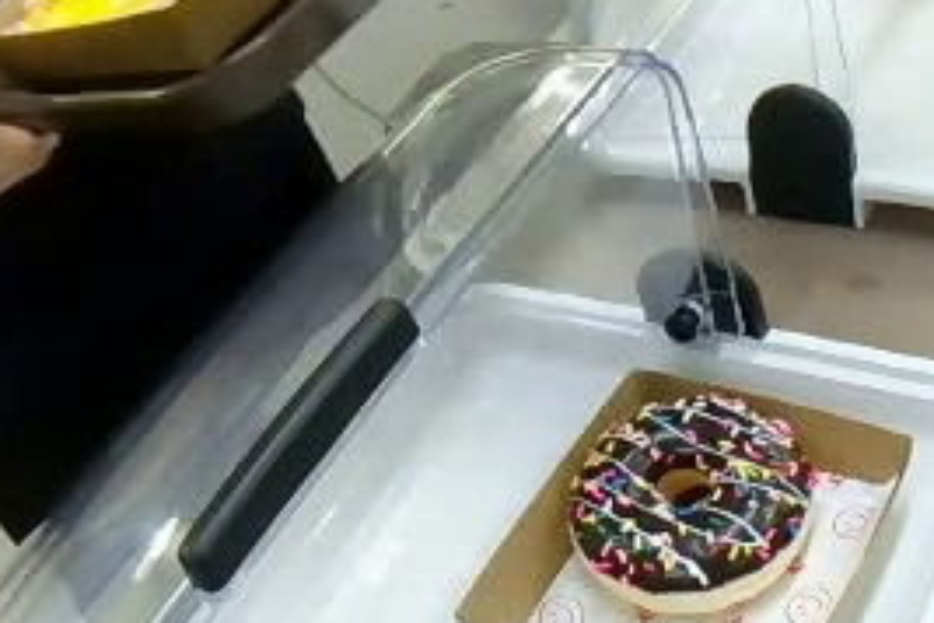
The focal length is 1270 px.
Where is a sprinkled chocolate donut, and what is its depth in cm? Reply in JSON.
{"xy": [690, 498], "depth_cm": 47.9}
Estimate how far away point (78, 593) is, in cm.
31.1
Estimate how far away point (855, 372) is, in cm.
52.2
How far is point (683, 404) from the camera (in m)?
0.502
